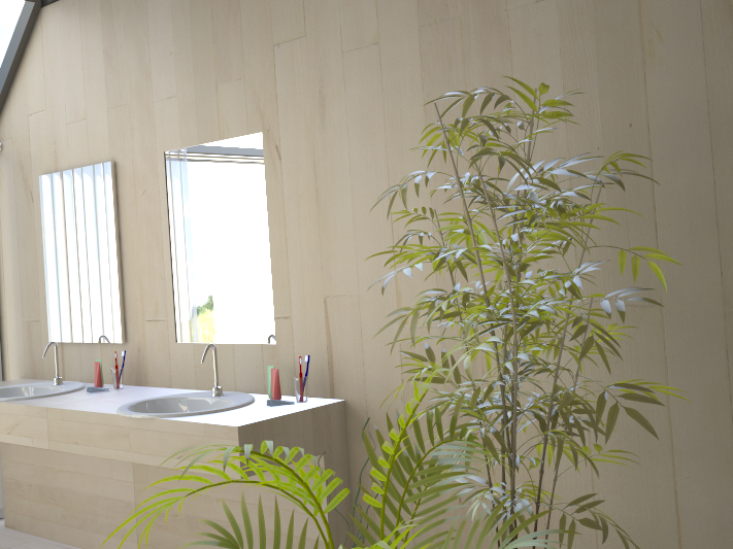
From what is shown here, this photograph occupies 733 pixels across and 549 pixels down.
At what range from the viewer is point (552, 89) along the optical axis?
2.82 meters

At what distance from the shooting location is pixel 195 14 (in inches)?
155

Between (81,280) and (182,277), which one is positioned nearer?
(182,277)

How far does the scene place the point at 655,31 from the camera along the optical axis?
2.59 m

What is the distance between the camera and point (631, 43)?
8.67 ft

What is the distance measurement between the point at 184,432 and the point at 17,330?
221 centimetres

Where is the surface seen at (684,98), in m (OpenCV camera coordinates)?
(0.90, -0.50, 2.55)

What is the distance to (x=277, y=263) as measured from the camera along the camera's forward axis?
12.1ft

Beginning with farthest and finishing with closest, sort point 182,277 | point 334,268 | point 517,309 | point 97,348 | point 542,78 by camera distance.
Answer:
point 97,348
point 182,277
point 334,268
point 542,78
point 517,309

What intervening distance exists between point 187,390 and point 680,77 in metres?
2.51

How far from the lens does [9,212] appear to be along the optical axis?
506 centimetres

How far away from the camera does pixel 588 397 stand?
2814mm

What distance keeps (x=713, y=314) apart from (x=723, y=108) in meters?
0.57

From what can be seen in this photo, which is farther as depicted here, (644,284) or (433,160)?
(433,160)

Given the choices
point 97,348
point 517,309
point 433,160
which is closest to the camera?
point 517,309

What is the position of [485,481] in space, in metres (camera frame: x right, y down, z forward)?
(0.32, 0.55, 2.46)

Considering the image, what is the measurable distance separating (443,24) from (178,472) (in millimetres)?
2193

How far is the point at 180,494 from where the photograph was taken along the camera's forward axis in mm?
3967

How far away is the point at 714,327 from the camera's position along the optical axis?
100.0 inches

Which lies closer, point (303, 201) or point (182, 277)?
point (303, 201)

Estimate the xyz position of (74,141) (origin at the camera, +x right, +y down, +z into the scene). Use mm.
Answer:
(-1465, -670, 4605)

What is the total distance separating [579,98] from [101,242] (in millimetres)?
2599

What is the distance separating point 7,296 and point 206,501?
78.9 inches
